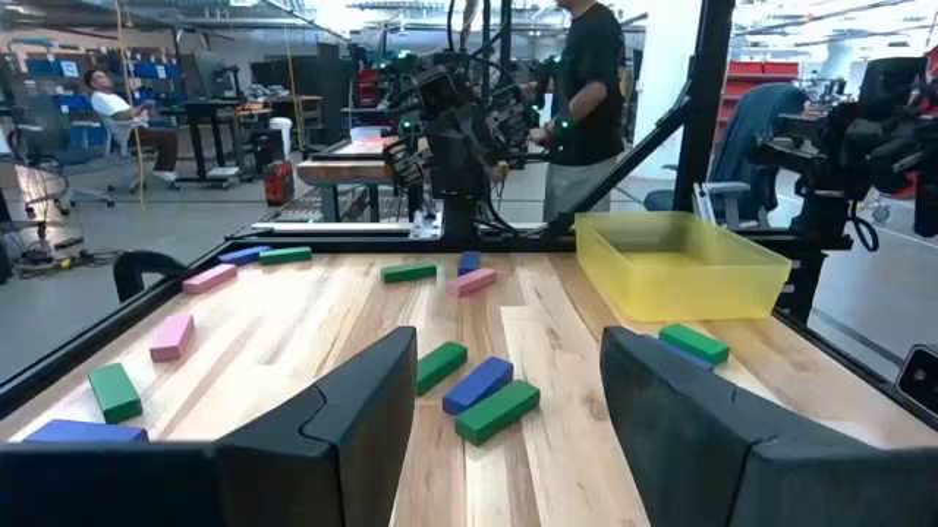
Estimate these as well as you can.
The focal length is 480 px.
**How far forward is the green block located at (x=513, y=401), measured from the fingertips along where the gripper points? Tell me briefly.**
Close to 22.0 centimeters.

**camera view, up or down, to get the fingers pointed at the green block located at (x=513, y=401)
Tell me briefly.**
Down.

